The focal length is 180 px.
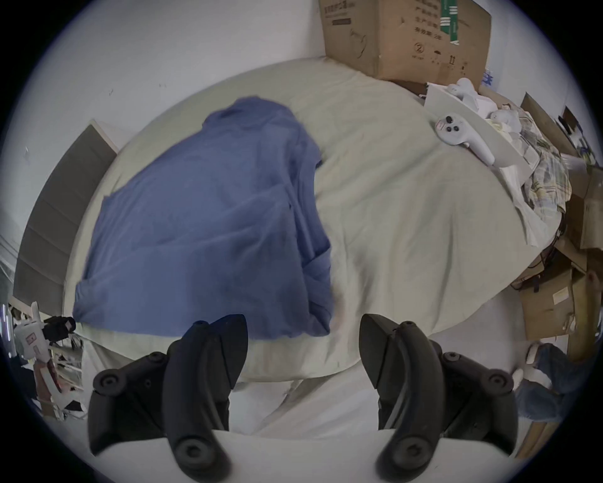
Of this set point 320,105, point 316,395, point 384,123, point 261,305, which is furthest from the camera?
point 320,105

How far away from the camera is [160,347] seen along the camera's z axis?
158 mm

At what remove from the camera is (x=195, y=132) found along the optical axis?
34.0cm

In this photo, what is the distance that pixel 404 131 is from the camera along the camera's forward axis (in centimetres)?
23.1

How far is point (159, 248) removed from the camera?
0.773 feet

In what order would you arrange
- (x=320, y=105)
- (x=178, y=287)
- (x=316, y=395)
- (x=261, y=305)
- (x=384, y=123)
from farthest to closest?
(x=320, y=105), (x=384, y=123), (x=178, y=287), (x=261, y=305), (x=316, y=395)

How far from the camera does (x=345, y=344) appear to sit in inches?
5.28

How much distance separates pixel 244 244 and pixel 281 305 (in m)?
0.088

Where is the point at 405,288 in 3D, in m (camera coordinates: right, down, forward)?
(0.094, 0.042, 0.140)

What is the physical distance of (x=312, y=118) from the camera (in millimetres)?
270

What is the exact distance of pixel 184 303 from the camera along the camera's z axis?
0.192 meters

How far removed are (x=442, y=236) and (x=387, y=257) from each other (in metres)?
0.073

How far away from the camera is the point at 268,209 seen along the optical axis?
0.225 meters

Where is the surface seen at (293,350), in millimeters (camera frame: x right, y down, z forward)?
(-7, 95, 139)

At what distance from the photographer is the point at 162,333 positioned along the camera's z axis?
17.8cm

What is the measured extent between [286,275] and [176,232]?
204 mm

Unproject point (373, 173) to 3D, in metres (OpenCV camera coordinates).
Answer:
(0.088, -0.085, 0.198)

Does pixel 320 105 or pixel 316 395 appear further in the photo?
pixel 320 105

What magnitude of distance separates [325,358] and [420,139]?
1.094 feet

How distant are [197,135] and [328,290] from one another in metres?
0.474

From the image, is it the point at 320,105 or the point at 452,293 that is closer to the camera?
the point at 452,293

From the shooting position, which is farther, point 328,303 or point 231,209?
point 231,209

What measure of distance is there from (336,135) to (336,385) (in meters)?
0.313
